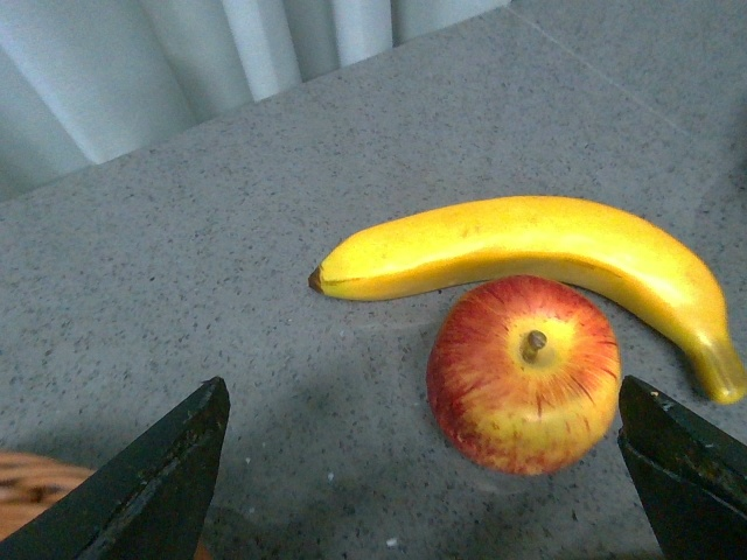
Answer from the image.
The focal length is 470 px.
Would the loose red apple have to move rightward in the picture to reach its centre?
A) no
B) yes
Answer: A
To tow the loose red apple closer to the centre of the photo, which side of it should the rope be tied to, right or left?
A) left
B) right
Answer: A
